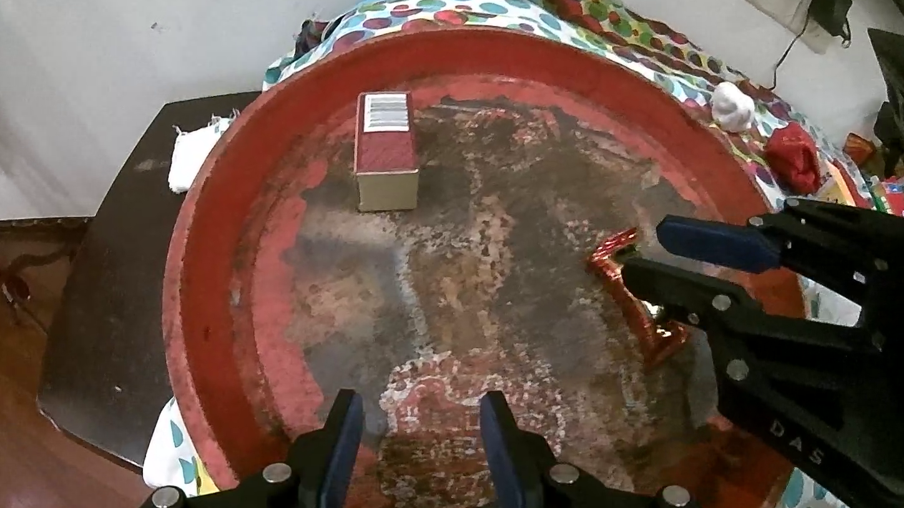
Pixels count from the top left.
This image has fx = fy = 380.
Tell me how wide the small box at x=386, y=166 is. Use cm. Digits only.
3
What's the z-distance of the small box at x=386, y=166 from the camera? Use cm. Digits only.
16
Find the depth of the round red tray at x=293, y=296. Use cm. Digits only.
17
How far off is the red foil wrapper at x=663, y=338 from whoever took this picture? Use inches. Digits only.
6
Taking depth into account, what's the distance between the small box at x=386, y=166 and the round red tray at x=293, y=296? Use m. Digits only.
0.07
